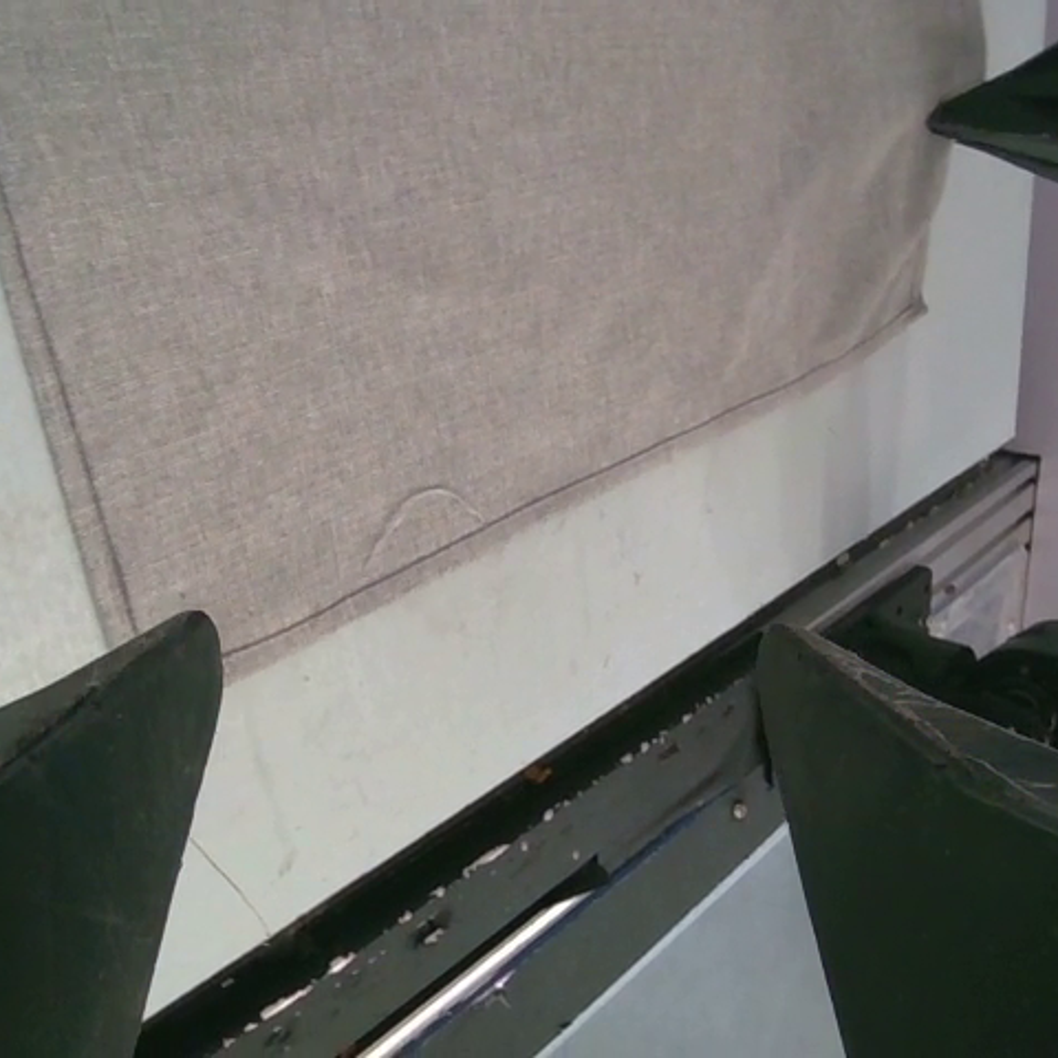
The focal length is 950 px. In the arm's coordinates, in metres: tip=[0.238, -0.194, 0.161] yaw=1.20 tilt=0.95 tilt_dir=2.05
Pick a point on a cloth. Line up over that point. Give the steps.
Cloth: pixel (430, 243)
Where the gripper would land: (106, 509)
Error right in the picture: about 0.114 m
Error up in the picture: about 0.076 m
Picture right, in the arm's axes = (cos(yaw), sin(yaw)) = (cos(1.20), sin(1.20)) = (0.362, 0.932)
Picture up, in the arm's axes = (-sin(yaw), cos(yaw)) = (-0.932, 0.362)
Move = error right * picture right + error up * picture up = 0.114 * (0.362, 0.932) + 0.076 * (-0.932, 0.362) = (-0.030, 0.134) m
Target = tip + move = (0.238, -0.194) + (-0.030, 0.134) = (0.208, -0.060) m
Distance to move = sqrt((-0.030)^2 + 0.134^2) = 0.137 m
Already lined up (within 0.02 m)? 0.137 >= 0.02, so no
